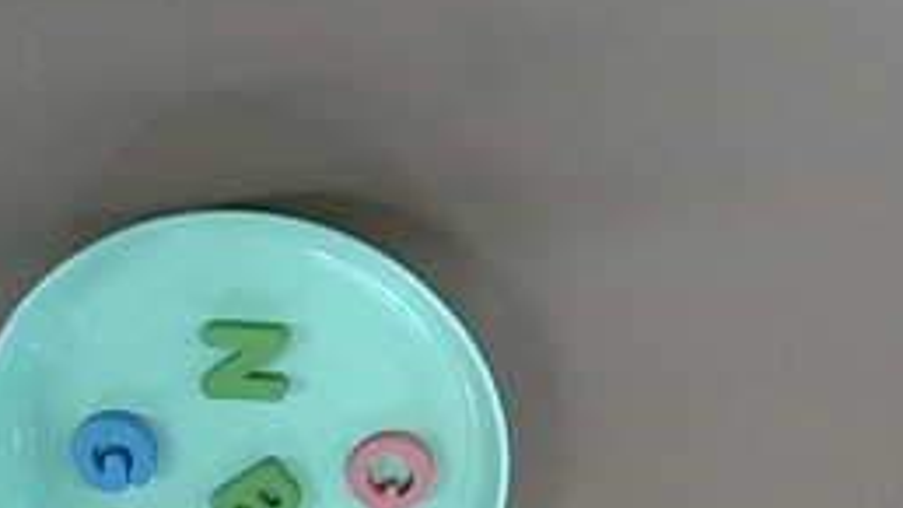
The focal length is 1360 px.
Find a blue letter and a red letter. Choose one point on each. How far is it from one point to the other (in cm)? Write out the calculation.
Blue letter: at (113, 450), depth ≈ 52.0 cm
Red letter: at (393, 474), depth ≈ 52.8 cm
Offset across the image ≈ 10.7 cm
Depth offset = 52.8 − 52.0 = 0.8 cm
Straight-line distance = √(offset across the image² + depth offset²) = √(10.7² + 0.8²) = 10.7 cm
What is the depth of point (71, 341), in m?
0.508
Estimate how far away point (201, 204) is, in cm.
50.3
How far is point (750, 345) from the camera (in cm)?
52.3
